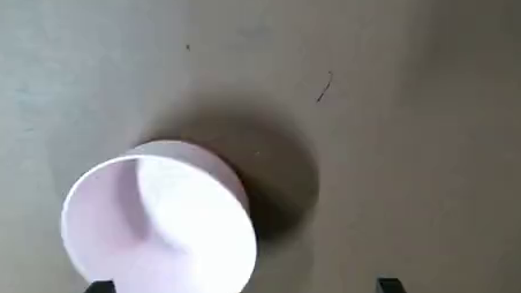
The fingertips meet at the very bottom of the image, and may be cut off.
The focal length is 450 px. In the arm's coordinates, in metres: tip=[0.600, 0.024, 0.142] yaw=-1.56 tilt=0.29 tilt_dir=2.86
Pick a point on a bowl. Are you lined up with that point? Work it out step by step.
Bowl: pixel (161, 231)
Where the gripper would land: (279, 130)
Offset right in the picture ≈ -0.087 m
Offset up in the picture ≈ -0.083 m
Picture right, in the arm's axes = (cos(yaw), sin(yaw)) = (cos(-1.56), sin(-1.56)) = (0.011, -1.000)
Picture up, in the arm's axes = (-sin(yaw), cos(yaw)) = (1.000, 0.011)
Move = offset right × picture right + offset up × picture up = -0.087 × (0.011, -1.000) + (-0.083) × (1.000, 0.011) = (-0.084, 0.086) m
Goal = tip + move = (0.600, 0.024) + (-0.084, 0.086) = (0.516, 0.110) m
Length of the move = √((-0.084)² + 0.086²) = 0.120 m
Lined up (within 0.02 m)? 0.120 ≥ 0.02, so no
